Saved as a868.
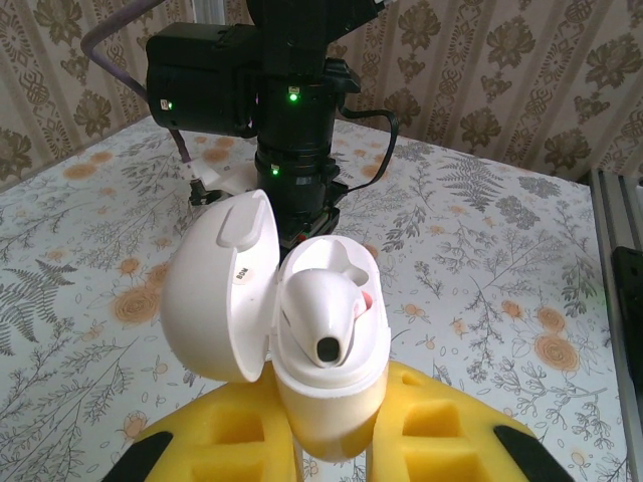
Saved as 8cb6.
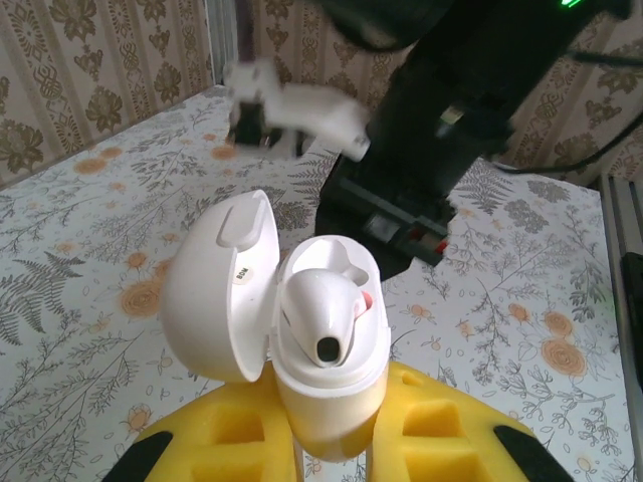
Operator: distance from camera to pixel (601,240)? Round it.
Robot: 50 cm
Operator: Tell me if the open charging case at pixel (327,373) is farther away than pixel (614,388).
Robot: nope
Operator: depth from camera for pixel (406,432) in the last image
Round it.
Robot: 7 cm
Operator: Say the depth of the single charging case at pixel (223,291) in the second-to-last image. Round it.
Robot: 6 cm
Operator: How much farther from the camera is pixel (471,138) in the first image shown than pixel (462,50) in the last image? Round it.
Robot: 53 cm
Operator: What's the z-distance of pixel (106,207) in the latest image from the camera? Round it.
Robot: 47 cm
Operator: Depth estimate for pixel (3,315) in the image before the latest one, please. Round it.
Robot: 35 cm
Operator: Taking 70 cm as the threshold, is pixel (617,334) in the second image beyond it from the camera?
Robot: nope
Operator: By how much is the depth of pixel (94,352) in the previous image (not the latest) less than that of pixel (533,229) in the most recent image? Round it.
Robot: 17 cm
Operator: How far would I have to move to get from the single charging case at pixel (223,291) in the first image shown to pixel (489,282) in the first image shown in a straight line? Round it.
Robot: 42 cm
